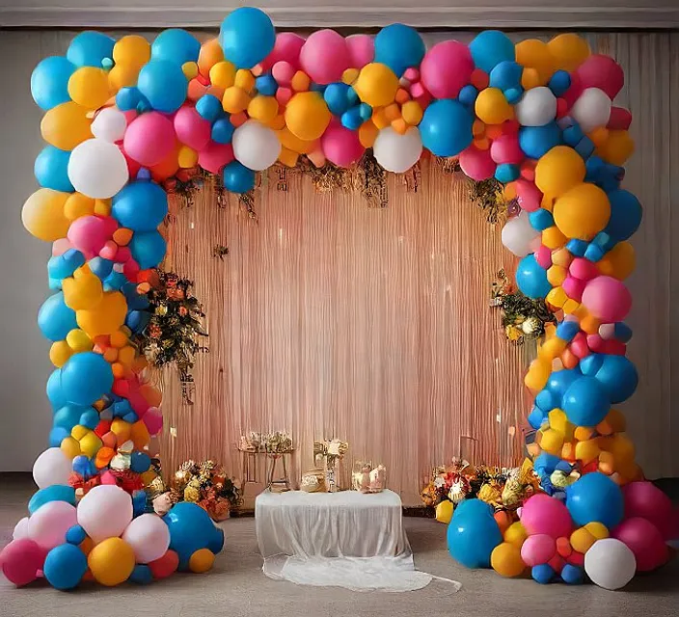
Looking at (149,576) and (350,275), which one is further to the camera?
(350,275)

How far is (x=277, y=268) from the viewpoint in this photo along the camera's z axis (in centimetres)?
578

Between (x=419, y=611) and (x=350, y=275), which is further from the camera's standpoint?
(x=350, y=275)

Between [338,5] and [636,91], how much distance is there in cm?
233

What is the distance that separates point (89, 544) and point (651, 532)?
2.54 metres

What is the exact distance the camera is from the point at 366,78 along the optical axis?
165 inches

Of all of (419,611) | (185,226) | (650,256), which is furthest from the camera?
(650,256)

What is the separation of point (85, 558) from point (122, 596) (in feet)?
0.82

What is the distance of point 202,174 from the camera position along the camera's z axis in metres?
5.01

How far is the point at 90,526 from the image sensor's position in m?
4.09

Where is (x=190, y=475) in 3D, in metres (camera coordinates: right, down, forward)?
(-0.91, 1.02, 5.61)

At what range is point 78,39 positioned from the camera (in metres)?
4.39

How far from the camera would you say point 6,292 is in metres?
7.04

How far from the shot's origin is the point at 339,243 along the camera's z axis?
19.0 ft

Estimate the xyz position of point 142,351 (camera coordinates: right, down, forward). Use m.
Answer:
(-0.98, 0.21, 4.60)

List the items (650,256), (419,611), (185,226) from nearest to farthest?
(419,611) < (185,226) < (650,256)

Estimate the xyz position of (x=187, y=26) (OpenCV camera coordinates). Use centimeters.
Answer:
(-108, -200, 655)

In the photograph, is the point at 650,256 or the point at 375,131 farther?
the point at 650,256

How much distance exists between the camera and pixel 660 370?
691 cm

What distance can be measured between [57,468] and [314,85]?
85.0 inches

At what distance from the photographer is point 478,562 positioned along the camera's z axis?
4.39 meters

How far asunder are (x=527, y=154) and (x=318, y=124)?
0.99m

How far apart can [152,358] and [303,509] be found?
1.34m
